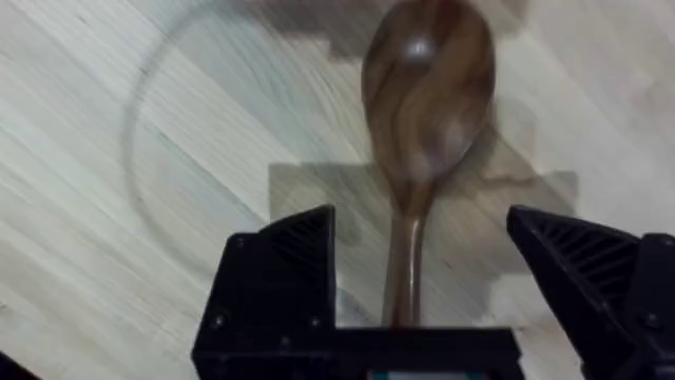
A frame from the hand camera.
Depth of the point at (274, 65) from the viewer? Approx. 221 millimetres.
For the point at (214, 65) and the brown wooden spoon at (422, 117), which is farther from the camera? The point at (214, 65).
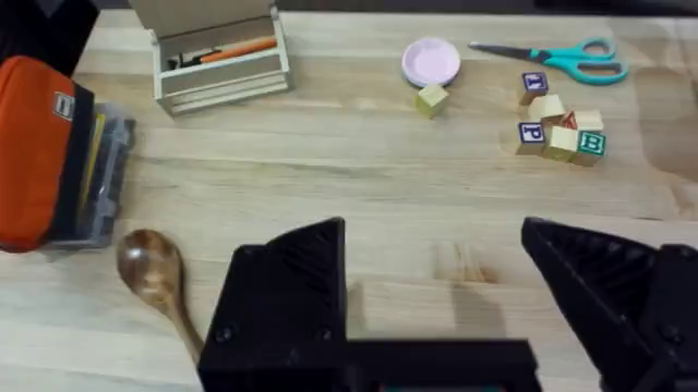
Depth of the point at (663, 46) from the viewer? Approx. 561 millimetres.
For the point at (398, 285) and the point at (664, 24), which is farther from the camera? The point at (664, 24).
